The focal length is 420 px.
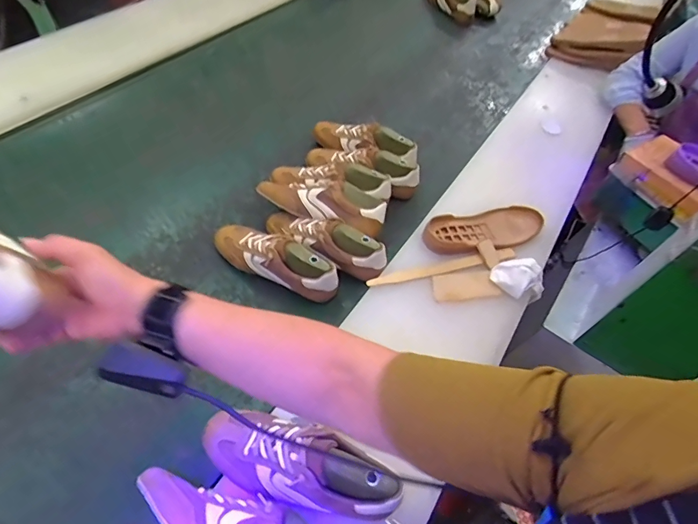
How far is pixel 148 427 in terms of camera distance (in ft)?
1.980

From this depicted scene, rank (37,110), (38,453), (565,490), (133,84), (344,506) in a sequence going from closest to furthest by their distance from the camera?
(565,490), (344,506), (38,453), (37,110), (133,84)

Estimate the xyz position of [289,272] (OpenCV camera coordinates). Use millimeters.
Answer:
(-104, 18, 737)

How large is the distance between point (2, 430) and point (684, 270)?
98.7cm

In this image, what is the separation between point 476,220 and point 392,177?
0.201 meters

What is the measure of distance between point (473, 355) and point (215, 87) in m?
0.960

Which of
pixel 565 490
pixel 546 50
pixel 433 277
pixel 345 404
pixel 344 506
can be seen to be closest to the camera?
pixel 565 490

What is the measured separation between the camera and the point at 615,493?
0.612 ft

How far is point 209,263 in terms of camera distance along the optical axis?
80.0 centimetres

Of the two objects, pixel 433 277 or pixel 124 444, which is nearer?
pixel 124 444

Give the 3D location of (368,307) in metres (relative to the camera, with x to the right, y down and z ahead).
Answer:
(0.033, 0.078, 0.710)

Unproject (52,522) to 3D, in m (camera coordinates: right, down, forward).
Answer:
(-0.373, 0.328, 0.527)

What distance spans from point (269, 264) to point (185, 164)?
1.429 feet

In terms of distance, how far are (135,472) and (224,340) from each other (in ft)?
1.180

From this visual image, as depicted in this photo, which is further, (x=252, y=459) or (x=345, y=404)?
(x=252, y=459)

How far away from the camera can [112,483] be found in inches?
22.12

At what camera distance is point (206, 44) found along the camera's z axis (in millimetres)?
1203

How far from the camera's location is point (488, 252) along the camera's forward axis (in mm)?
797

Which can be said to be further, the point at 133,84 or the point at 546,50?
the point at 546,50

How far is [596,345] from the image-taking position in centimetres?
80.8

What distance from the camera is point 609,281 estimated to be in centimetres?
92.9

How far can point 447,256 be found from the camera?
802mm

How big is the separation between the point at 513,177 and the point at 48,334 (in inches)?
50.47
